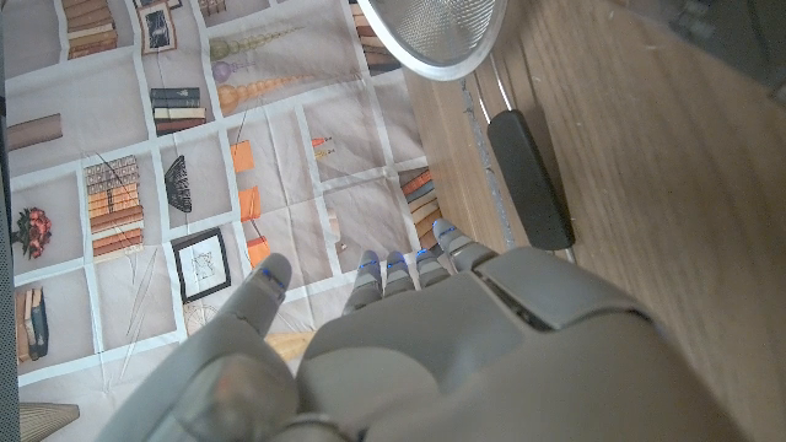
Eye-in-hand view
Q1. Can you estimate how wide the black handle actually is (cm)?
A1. The true width of the black handle is 2.6 centimeters.

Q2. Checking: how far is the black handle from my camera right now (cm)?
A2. From the viewpoint of this photo, the black handle is 17.2 centimeters away.

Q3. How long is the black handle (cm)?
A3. The maximum extent of the black handle is roughly 8.8 centimeters.

